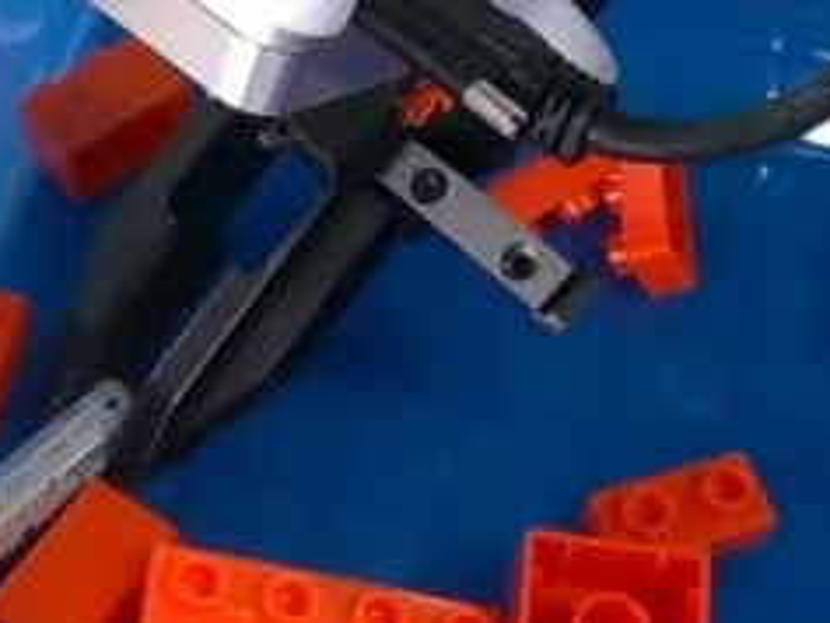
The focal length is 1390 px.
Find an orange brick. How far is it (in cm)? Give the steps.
Position in the image: (68, 607)
Endpoints: (27, 554), (137, 599)
Size in the image = √((137 − 27)² + (599 − 554)²) = 119 px
Actual size ≈ 1.9 cm
Depth = focal length × actual size / size in the image = 1390 × 1.9 / 119 = 22.2 cm
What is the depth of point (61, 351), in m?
0.246
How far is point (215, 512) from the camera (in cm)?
24.4
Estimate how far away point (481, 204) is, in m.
0.211
